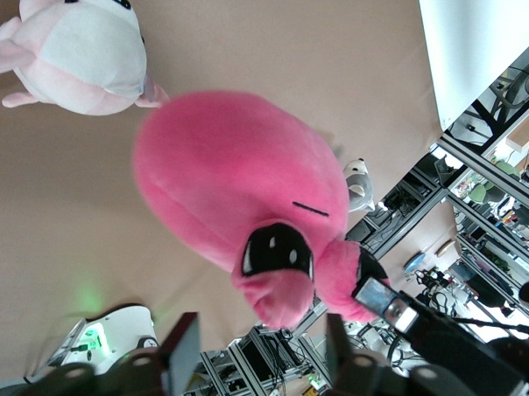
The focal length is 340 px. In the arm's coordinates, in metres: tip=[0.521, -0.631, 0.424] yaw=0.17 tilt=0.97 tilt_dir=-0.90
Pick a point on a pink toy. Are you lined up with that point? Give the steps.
Pink toy: pixel (236, 175)
Going straight down, the gripper lands at: (99, 97)
Offset right in the picture ≈ 0.068 m
Offset up in the picture ≈ -0.047 m
Picture right, in the arm's axes = (cos(yaw), sin(yaw)) = (cos(0.17), sin(0.17)) = (0.986, 0.169)
Picture up, in the arm's axes = (-sin(yaw), cos(yaw)) = (-0.169, 0.986)
Move = offset right × picture right + offset up × picture up = 0.068 × (0.986, 0.169) + (-0.047) × (-0.169, 0.986) = (0.075, -0.035) m
Target = tip + move = (0.521, -0.631) + (0.075, -0.035) = (0.596, -0.666) m
Distance to move = √(0.075² + (-0.035)²) = 0.083 m
Lined up (within 0.02 m)? 0.083 ≥ 0.02, so no
